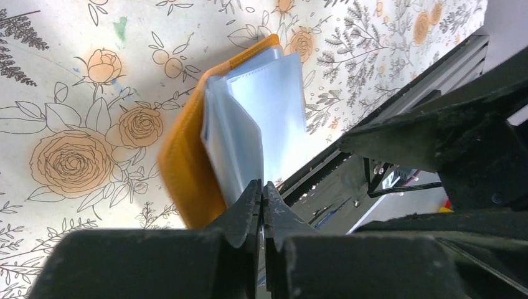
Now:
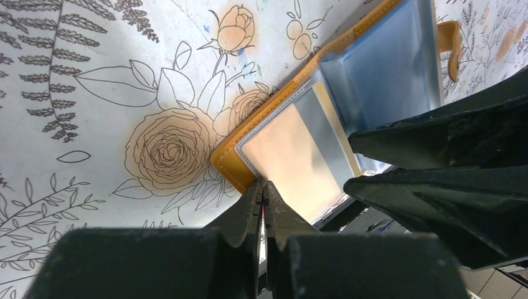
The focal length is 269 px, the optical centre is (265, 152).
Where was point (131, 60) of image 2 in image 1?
[16, 101]
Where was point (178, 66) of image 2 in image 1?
[59, 100]
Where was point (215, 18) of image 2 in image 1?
[82, 61]
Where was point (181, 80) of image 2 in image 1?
[65, 109]
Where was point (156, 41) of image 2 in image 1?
[34, 85]
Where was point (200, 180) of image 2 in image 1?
[107, 182]
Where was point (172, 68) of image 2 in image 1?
[55, 102]
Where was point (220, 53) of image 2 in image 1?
[94, 85]
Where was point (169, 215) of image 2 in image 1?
[86, 213]
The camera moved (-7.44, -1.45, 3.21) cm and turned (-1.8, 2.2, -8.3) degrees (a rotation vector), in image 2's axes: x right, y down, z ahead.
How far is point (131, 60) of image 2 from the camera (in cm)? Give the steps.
In image 1: (16, 101)
Lens distortion: small
Without the rotation = (16, 101) rotated by (1.8, -2.2, 8.3) degrees = (5, 52)
Disparity in x = 5 − 131 = -126 px
Pixels from centre = 5 − 265 = -260 px
Depth = (focal length × move right − pixels from centre × move ahead) / disparity = (269 × (-7.44) − (-260) × 3.21) / (-126) = (-2001.36 − (-834.6)) / (-126) = -1166.76 / (-126) = 9.3 cm
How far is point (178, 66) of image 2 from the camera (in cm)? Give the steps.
In image 1: (59, 100)
Lens distortion: small
Without the rotation = (59, 100) rotated by (1.8, -2.2, 8.3) degrees = (51, 58)
Disparity in x = 51 − 178 = -127 px
Pixels from centre = 51 − 265 = -214 px
Depth = (focal length × move right − pixels from centre × move ahead) / disparity = (269 × (-7.44) − (-214) × 3.21) / (-127) = (-2001.36 − (-686.94)) / (-127) = -1314.42 / (-127) = 10.3 cm
